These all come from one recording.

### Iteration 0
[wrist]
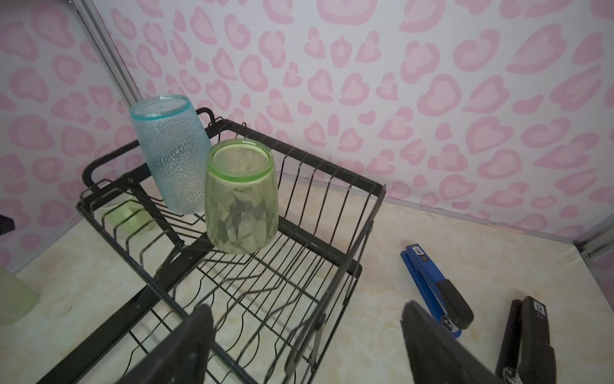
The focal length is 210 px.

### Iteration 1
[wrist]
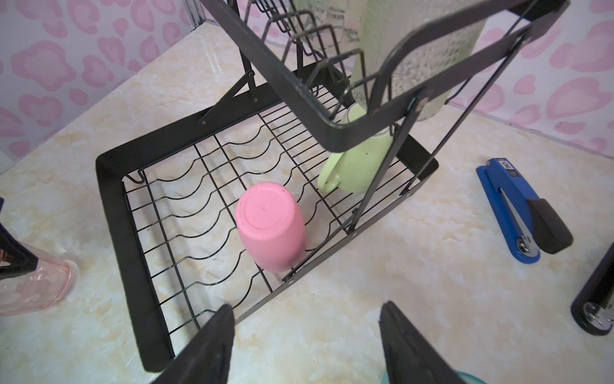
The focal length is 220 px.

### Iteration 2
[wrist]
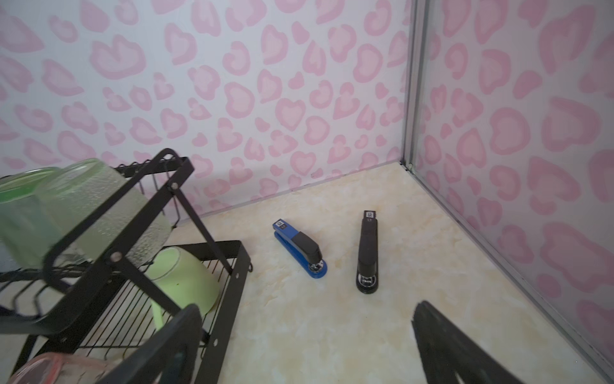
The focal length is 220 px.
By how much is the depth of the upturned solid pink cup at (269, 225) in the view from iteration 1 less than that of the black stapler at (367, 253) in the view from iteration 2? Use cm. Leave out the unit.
14.0
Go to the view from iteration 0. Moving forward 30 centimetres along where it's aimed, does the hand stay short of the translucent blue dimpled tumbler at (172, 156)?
No
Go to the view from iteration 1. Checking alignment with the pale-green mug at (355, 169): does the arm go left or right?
right
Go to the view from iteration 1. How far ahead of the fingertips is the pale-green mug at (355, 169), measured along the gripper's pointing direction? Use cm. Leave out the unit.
20.6
